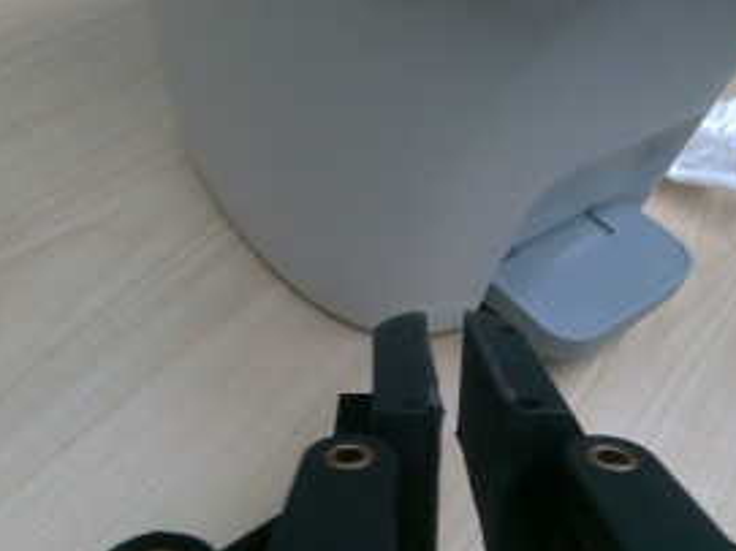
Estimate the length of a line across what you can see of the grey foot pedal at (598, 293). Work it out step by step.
Physical size ≈ 4.1 cm
Edges: (555, 228), (623, 330)
Size in the image = √((623 − 555)² + (330 − 228)²) = 123 px
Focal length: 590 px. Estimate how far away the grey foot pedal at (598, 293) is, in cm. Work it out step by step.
Distance from the camera = focal length × physical size / size in the image = 590 × 4.1 / 123 = 19.7 cm
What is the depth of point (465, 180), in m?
0.144
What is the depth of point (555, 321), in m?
0.177
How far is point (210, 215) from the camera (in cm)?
22.5
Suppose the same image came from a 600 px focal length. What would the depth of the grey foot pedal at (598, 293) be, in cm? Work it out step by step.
Distance from the camera = focal length × physical size / size in the image = 600 × 4.1 / 123 = 20.0 cm
